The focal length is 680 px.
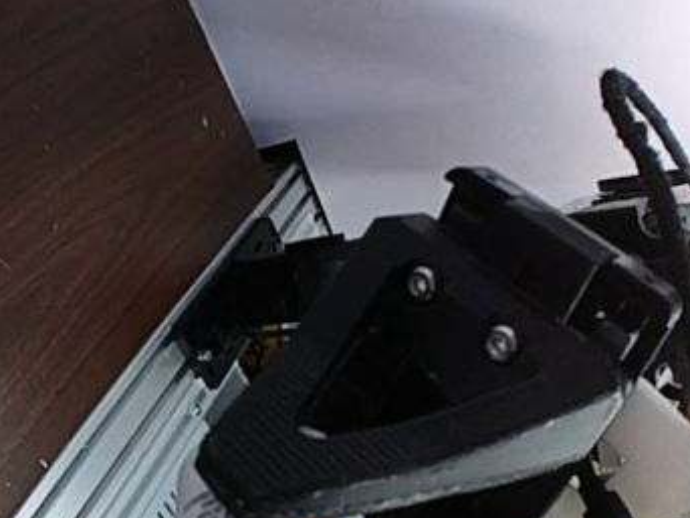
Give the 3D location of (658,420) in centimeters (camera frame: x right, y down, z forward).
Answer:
(7.7, 3.8, 15.0)

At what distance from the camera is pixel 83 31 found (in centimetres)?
50.0

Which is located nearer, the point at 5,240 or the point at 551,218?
the point at 551,218

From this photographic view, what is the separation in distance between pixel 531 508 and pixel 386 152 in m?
0.636

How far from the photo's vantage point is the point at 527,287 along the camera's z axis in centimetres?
14.9

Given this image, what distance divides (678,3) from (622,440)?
0.572 metres

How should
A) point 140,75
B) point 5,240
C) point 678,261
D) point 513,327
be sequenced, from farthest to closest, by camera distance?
point 140,75 → point 5,240 → point 678,261 → point 513,327

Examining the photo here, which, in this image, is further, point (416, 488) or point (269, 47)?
point (269, 47)

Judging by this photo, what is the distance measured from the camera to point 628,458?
152 millimetres

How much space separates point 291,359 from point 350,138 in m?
0.654

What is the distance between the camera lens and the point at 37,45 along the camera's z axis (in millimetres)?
453

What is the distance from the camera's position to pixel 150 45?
57.6 centimetres

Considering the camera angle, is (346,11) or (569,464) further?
(346,11)

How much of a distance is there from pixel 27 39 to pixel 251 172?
0.297 metres

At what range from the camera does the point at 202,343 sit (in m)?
0.567

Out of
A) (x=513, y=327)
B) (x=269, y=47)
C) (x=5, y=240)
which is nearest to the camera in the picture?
(x=513, y=327)

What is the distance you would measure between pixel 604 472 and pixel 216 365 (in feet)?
1.506

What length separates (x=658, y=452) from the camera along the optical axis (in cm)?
14.8

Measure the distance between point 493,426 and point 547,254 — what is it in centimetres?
4.9

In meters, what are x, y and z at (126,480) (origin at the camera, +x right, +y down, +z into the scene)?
(-0.161, 0.165, 0.467)

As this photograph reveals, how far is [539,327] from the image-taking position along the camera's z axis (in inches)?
5.24

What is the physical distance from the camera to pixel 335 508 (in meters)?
0.097

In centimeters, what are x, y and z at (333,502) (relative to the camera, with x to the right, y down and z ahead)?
(-0.1, 3.6, 9.6)
